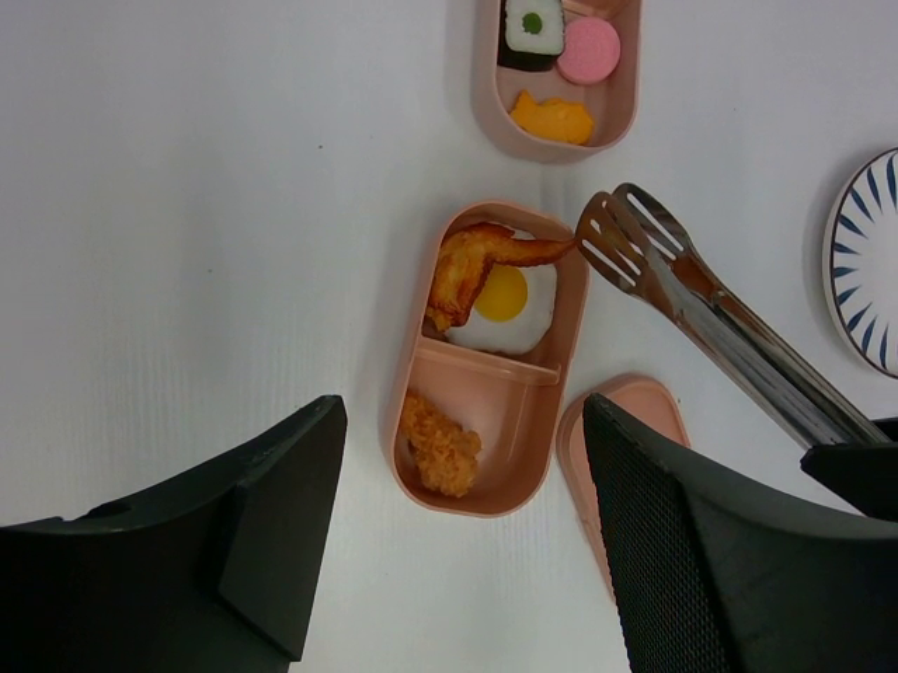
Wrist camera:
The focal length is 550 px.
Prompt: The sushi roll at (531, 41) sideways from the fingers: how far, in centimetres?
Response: 4.4 centimeters right.

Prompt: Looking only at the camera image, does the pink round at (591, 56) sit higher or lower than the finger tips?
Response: The pink round at (591, 56) is higher in the camera image.

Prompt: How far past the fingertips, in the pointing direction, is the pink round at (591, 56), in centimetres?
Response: About 29.7 centimeters.

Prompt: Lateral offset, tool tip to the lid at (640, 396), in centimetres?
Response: That's 13.3 centimeters right.

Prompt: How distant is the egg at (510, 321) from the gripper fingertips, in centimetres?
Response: About 22.2 centimeters straight-line.

